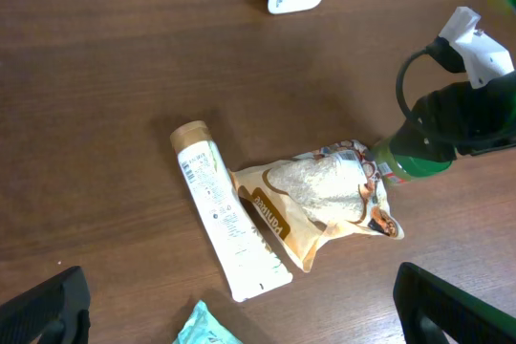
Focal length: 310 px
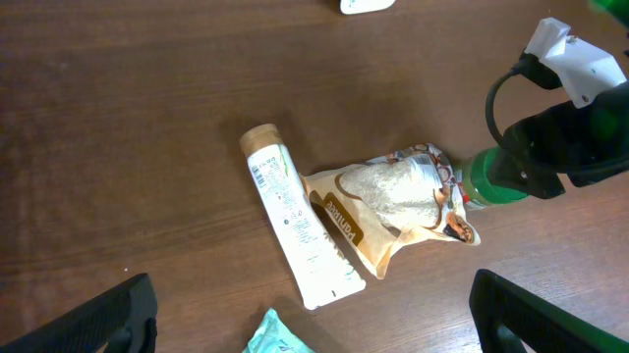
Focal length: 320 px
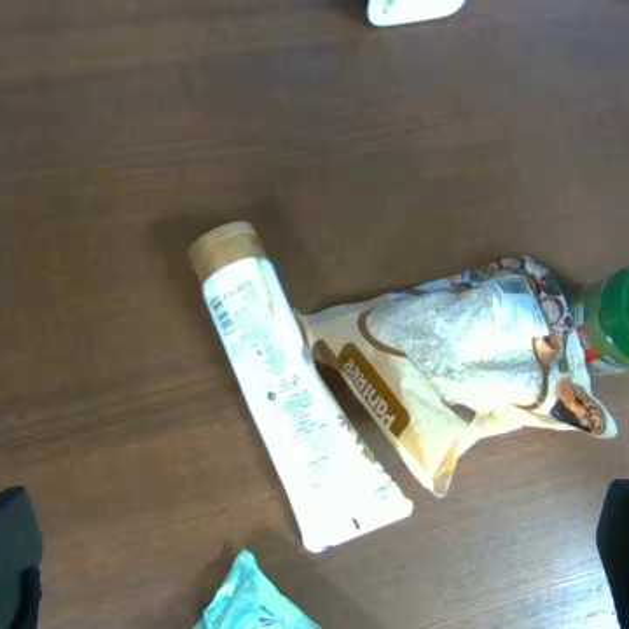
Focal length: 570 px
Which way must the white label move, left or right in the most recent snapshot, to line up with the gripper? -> left
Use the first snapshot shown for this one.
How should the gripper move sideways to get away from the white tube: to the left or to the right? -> left
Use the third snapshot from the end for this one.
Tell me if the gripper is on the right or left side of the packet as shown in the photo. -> left
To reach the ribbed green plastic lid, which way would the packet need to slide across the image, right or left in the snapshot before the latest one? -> right
